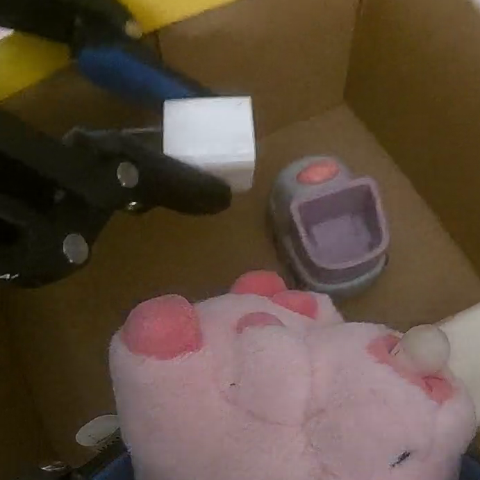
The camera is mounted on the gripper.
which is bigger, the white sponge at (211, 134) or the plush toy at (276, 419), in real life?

the plush toy

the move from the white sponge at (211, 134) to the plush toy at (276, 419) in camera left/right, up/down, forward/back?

right by 21 mm / down by 80 mm / back by 37 mm

